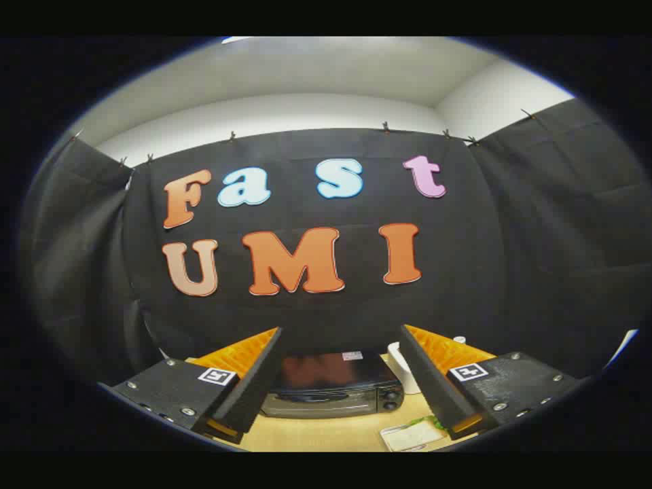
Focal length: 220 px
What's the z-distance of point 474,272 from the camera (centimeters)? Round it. It's 74 centimeters away.
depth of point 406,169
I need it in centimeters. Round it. Around 80 centimeters.
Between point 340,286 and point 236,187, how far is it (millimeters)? The distance is about 562 millimeters.
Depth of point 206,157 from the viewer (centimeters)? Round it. Its depth is about 79 centimeters.
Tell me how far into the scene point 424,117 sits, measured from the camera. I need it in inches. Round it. Roughly 67 inches.
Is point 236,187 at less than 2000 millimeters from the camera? yes
